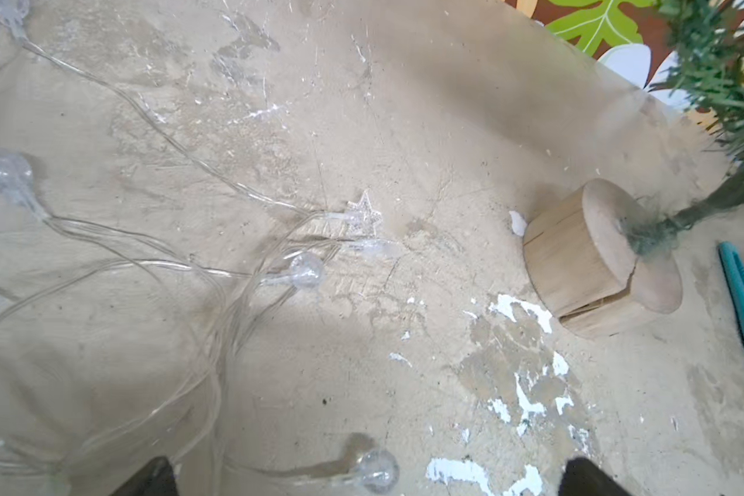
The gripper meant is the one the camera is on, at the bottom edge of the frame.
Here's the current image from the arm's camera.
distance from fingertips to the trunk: 9 inches.
